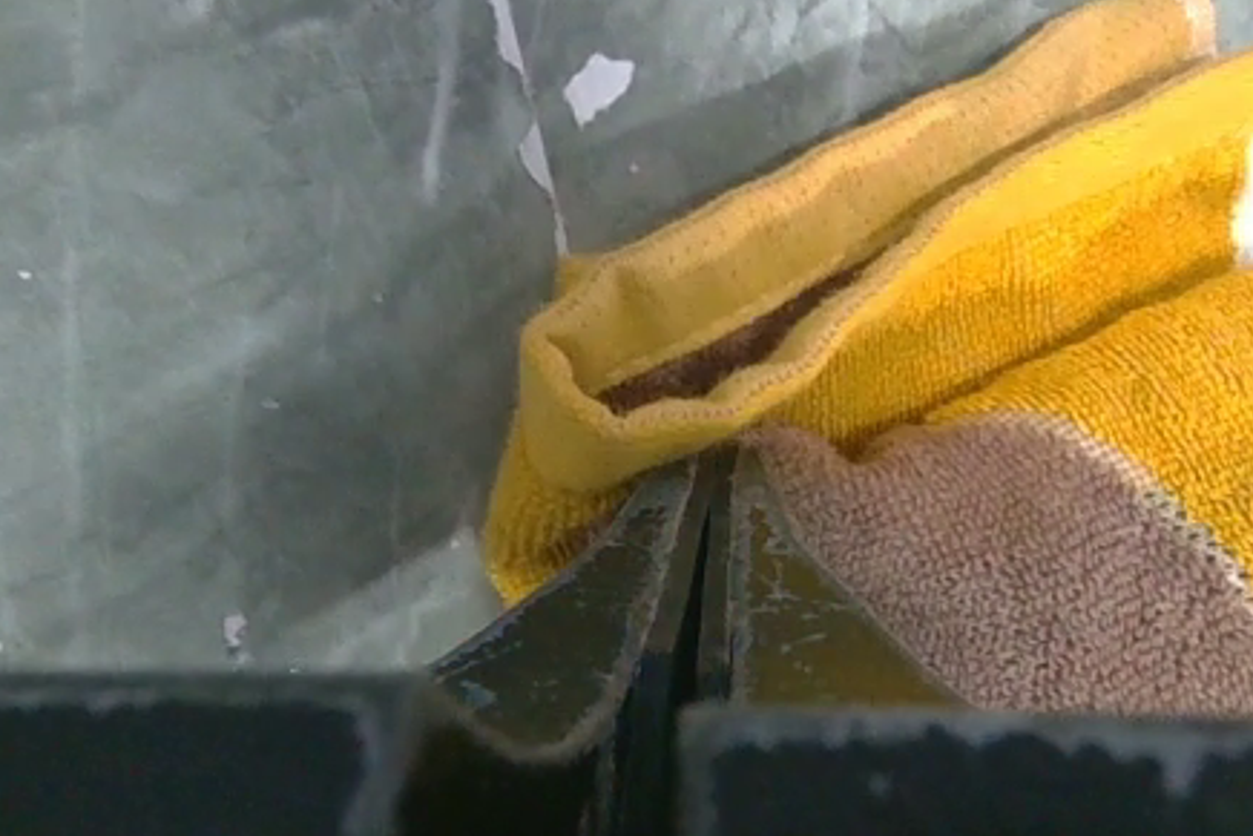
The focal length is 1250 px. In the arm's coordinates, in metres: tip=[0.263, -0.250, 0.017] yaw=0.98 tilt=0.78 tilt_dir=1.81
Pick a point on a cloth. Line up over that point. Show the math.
Cloth: pixel (1156, 472)
Going straight down, the gripper lands at: (658, 425)
Error right in the image ≈ 0.043 m
Error up in the image ≈ 0.000 m
Image right, in the arm's axes = (cos(yaw), sin(yaw)) = (cos(0.98), sin(0.98)) = (0.557, 0.830)
Image up, in the arm's axes = (-sin(yaw), cos(yaw)) = (-0.830, 0.557)
Move = error right * image right + error up * image up = 0.043 * (0.557, 0.830) + 0.000 * (-0.830, 0.557) = (0.024, 0.036) m
New position = tip + move = (0.263, -0.250) + (0.024, 0.036) = (0.287, -0.214) m
Length of the move = sqrt(0.024^2 + 0.036^2) = 0.043 m
Already lined up (within 0.02 m)? 0.043 >= 0.02, so no
